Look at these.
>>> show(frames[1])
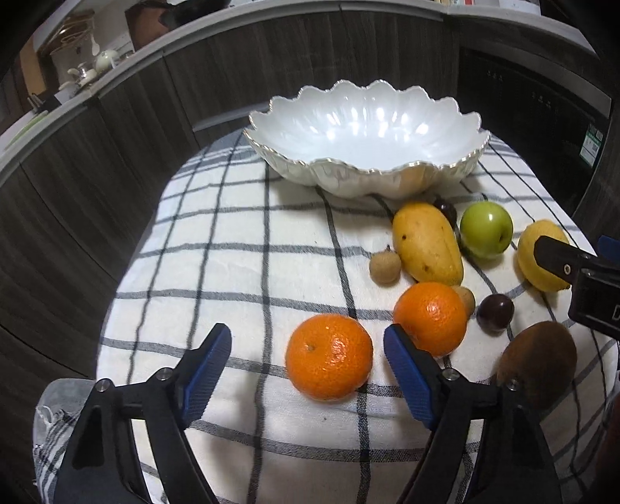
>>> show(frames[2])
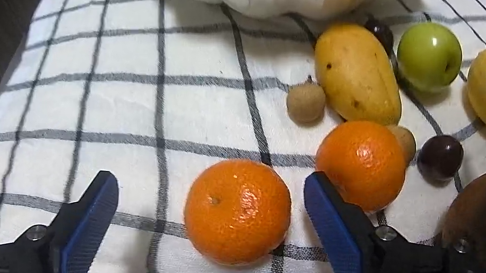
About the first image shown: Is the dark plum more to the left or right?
Right
